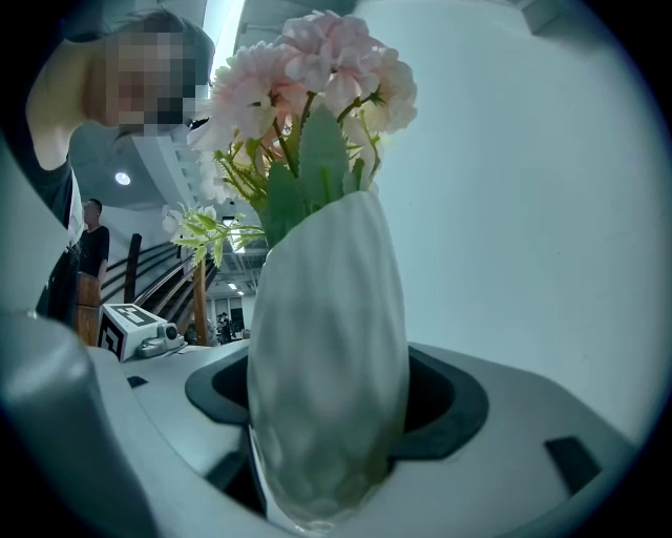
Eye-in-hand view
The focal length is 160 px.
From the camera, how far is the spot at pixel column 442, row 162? 19.1 centimeters.
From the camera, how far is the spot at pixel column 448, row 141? 17.3 centimeters.
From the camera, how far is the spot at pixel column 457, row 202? 18.0 centimeters.
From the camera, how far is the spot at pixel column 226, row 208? 234.6 centimeters.
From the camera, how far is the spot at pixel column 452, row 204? 18.8 centimeters.
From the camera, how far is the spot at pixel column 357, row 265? 7.9 centimeters.
